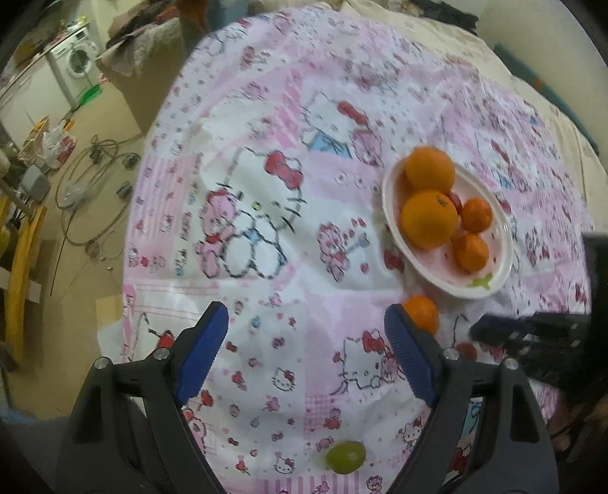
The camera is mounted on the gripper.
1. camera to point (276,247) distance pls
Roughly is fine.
Around 20 centimeters.
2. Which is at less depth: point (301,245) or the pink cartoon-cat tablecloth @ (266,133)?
Going with point (301,245).
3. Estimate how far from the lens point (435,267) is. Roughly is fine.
Approximately 22 centimeters.
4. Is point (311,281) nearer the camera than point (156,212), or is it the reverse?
I'd say point (311,281).
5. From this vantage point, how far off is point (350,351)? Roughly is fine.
Its depth is about 17 centimeters.
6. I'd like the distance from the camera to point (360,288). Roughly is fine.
I'd say 20 centimeters.
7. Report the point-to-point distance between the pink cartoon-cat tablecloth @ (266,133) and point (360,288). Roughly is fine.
~19 centimeters
